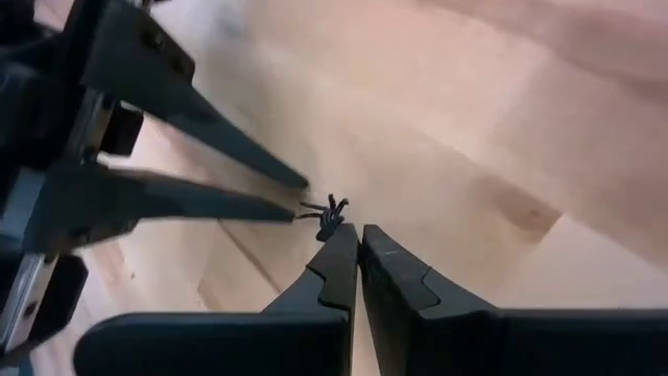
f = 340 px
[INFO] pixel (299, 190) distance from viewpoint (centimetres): 13.7
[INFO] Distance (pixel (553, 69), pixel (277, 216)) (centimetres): 9.5
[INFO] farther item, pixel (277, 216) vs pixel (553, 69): pixel (277, 216)
